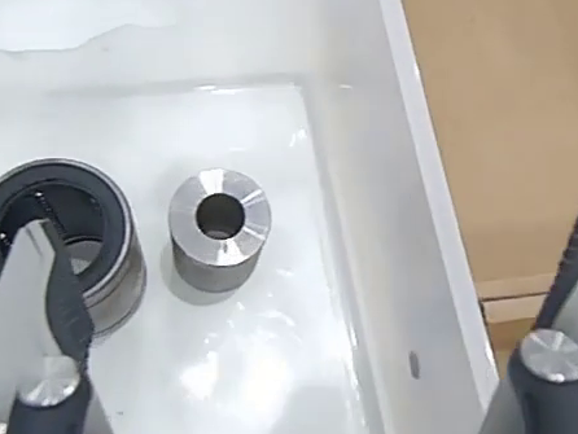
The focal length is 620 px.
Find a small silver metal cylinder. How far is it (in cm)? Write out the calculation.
Pixel: (219, 213)
Edges: (169, 230), (270, 230)
Size in the image = 270 - 169 = 101 px
Physical size: about 3.7 cm
Depth = focal length * physical size / size in the image = 620 * 3.7 / 101 = 22.7 cm
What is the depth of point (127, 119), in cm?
29.0
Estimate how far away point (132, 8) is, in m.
0.24
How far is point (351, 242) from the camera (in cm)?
28.5
